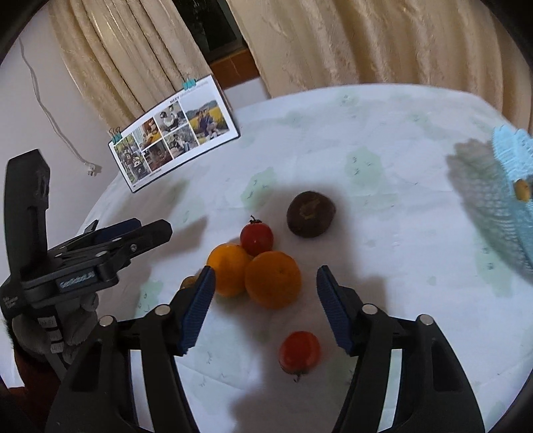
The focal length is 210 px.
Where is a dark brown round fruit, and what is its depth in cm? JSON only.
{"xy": [311, 212], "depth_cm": 16.2}
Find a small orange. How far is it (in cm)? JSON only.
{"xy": [272, 280], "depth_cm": 12.5}
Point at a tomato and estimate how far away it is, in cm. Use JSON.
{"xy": [298, 355], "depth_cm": 9.5}
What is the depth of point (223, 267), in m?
0.146
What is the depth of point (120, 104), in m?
0.659
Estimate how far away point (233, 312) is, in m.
0.151
